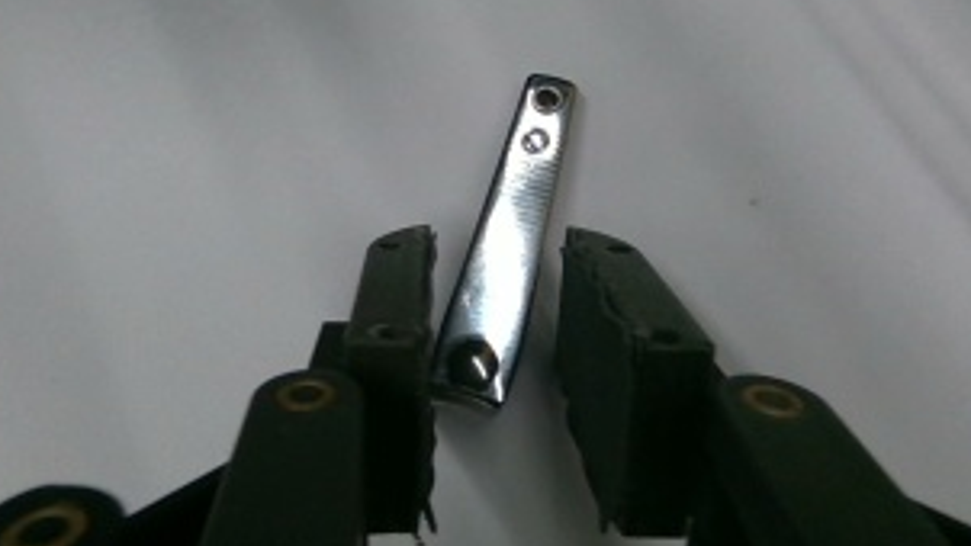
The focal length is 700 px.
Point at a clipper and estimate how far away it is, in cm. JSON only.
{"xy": [512, 239], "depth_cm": 11.0}
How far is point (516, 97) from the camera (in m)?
0.124
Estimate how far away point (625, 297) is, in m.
0.078
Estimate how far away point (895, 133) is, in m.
0.114
